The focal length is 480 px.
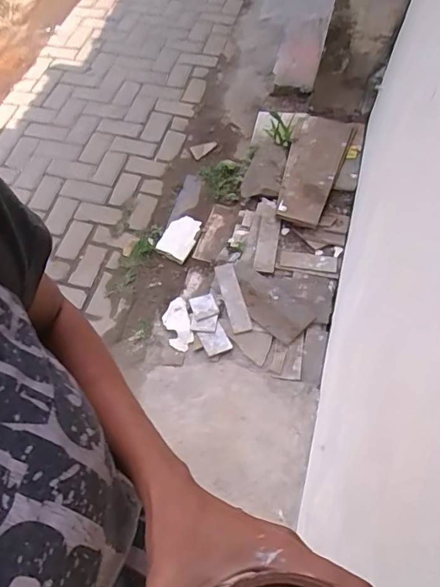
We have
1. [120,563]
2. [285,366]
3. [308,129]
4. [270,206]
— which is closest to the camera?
[120,563]

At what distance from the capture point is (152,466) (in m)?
0.294

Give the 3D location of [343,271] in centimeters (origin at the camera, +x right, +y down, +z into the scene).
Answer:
(45.3, -7.5, 186.0)

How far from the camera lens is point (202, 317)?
169.3 cm

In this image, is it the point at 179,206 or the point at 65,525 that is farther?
the point at 179,206

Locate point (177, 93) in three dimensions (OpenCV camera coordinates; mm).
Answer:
(-219, -982, 2478)

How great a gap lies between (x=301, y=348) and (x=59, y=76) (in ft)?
6.618

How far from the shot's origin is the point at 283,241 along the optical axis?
186.6 centimetres

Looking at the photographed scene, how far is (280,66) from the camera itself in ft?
8.124

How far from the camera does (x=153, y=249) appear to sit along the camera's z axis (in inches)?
73.87

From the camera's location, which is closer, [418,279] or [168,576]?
[168,576]

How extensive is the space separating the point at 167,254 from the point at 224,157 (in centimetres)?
62.5

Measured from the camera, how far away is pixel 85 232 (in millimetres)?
1998

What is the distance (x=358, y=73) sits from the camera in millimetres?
2170

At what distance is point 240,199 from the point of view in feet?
6.781

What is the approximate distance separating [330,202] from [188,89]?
1.094m

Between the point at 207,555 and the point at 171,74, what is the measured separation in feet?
8.685

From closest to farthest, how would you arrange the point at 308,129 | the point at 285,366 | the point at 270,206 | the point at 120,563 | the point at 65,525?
the point at 65,525
the point at 120,563
the point at 285,366
the point at 270,206
the point at 308,129

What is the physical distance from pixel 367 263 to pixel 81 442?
5.504ft

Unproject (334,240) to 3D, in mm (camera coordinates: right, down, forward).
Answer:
(416, -191, 1859)

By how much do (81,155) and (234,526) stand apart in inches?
88.11

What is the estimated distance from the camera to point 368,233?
1837mm
